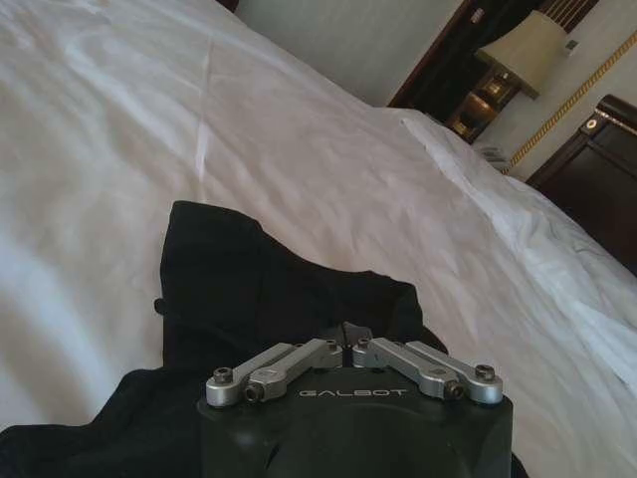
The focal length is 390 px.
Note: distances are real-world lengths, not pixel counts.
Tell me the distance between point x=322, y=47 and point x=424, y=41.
Roughly 0.87 meters
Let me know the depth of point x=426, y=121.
Roughly 1.57 meters
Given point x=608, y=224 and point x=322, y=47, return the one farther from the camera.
Point x=322, y=47
